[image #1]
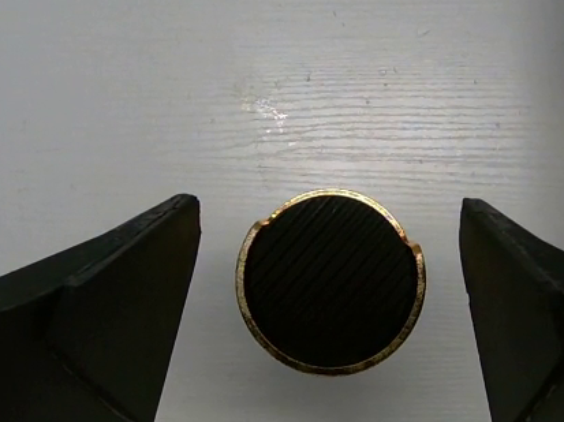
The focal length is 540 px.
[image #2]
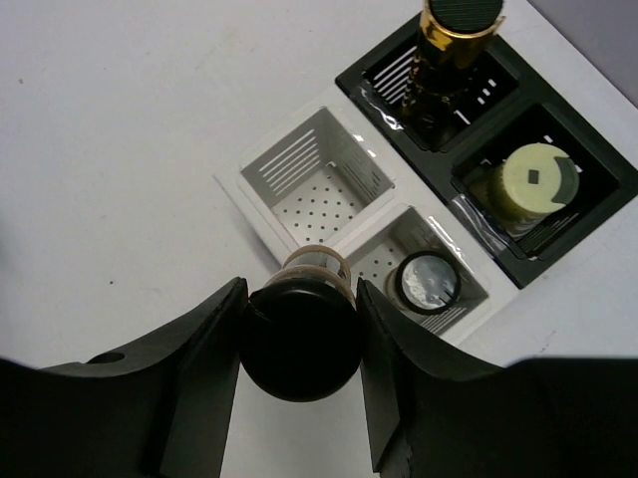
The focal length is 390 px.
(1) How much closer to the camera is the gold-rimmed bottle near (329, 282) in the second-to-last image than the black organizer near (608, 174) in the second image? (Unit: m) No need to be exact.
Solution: 0.12 m
